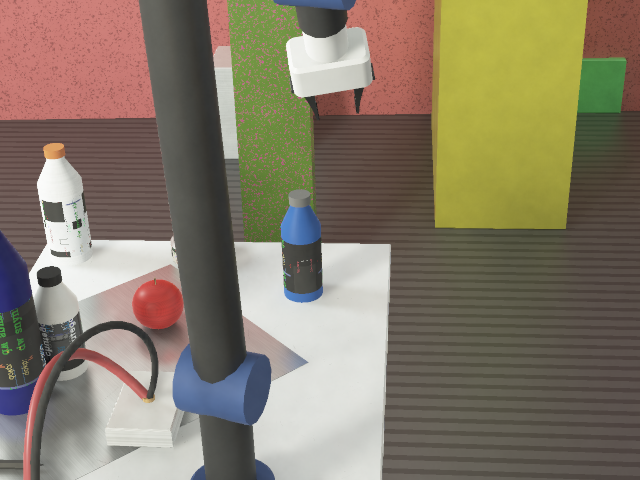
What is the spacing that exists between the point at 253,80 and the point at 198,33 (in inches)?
69.07

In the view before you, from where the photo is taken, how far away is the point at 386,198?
335.1 centimetres

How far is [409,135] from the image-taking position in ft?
12.36

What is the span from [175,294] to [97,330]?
1.477 ft

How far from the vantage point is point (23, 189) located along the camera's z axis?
11.417 ft

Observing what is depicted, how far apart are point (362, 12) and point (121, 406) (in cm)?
269.4

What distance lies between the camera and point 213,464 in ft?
3.64

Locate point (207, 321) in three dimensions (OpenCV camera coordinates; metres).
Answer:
(-0.107, 0.077, 1.009)

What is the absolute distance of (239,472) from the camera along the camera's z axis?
1.11 m

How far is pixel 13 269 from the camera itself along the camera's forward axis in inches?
48.74

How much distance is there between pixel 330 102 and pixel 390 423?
179.0cm

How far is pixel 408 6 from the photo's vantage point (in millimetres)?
3737

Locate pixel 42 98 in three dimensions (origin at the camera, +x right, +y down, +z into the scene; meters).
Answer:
(-1.030, -0.525, 3.951)

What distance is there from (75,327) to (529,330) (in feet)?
5.21

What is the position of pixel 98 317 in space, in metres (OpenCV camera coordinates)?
(-0.313, 0.109, 1.503)

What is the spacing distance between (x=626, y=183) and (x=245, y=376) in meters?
2.59

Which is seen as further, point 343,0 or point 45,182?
point 45,182

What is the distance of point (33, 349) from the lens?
4.243 feet

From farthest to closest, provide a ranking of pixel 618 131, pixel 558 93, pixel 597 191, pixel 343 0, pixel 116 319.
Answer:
pixel 618 131 > pixel 597 191 > pixel 558 93 > pixel 116 319 > pixel 343 0

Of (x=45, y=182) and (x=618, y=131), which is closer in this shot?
(x=45, y=182)

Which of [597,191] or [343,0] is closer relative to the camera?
[343,0]

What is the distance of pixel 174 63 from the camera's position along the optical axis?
0.87 m

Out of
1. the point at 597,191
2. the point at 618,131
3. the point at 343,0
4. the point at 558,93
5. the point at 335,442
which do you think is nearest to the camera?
the point at 343,0
